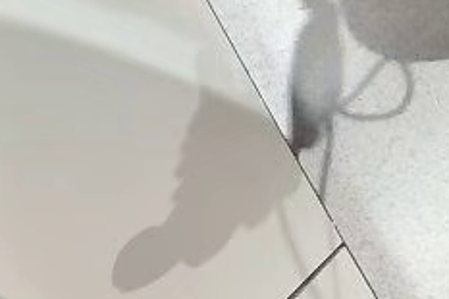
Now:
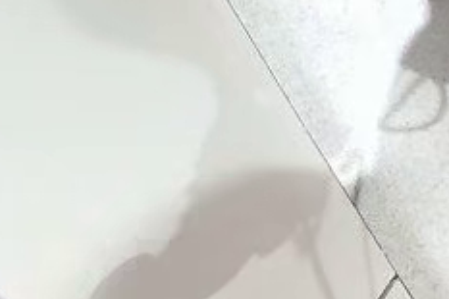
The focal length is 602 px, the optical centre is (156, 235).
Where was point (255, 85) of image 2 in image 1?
[215, 54]
